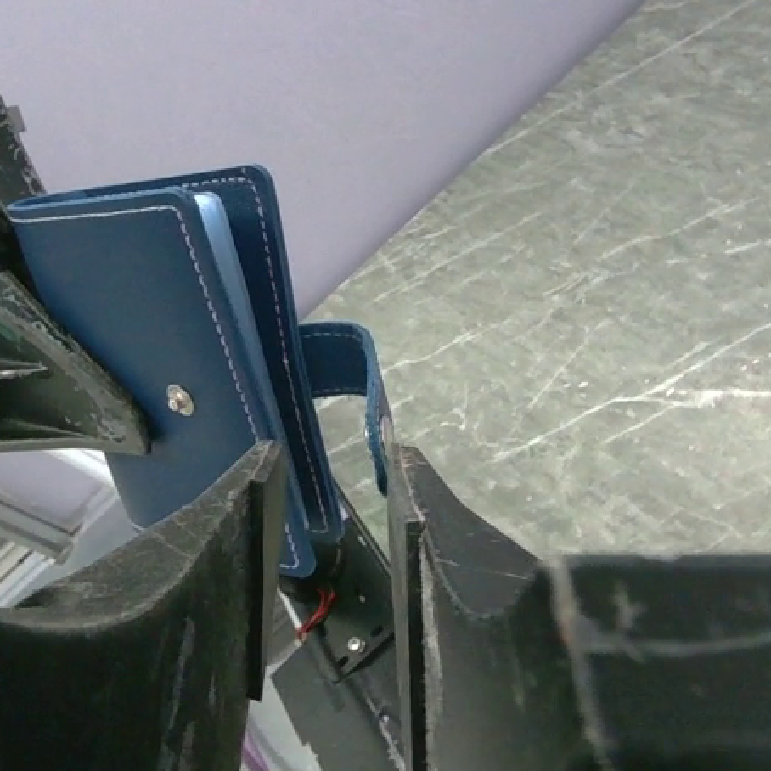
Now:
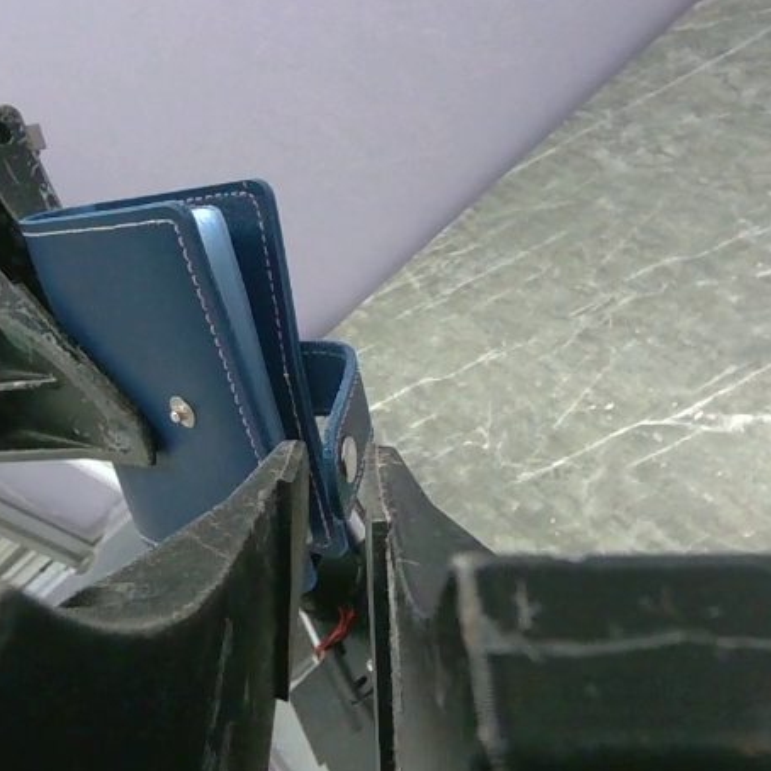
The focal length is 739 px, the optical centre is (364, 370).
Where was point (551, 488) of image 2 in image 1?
[526, 466]
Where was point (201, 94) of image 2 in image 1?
[171, 77]
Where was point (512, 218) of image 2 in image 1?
[485, 200]
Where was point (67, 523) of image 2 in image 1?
[45, 514]
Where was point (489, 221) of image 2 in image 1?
[463, 203]
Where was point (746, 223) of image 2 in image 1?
[715, 201]
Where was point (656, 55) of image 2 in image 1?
[626, 36]
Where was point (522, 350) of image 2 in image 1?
[497, 331]
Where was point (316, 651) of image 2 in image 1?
[298, 633]
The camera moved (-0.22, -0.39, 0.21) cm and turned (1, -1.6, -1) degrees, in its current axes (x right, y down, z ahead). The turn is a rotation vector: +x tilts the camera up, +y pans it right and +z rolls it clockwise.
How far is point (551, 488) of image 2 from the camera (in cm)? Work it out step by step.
Same point in image 1: (526, 466)
Lens distortion: small
Without the rotation = (526, 466) rotated by (-1, 1.6, 1) degrees = (546, 483)
Parallax in x = 546 - 551 = -5 px, too small to triangulate
Depth by eye ≈ 56.9 cm
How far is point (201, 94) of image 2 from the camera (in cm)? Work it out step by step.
Same point in image 1: (171, 77)
Lens distortion: small
Without the rotation = (171, 77) rotated by (-1, 1.6, 1) degrees = (199, 91)
Parallax in y = 91 - 94 = -3 px, too small to triangulate
Depth by eye ≈ 64.9 cm
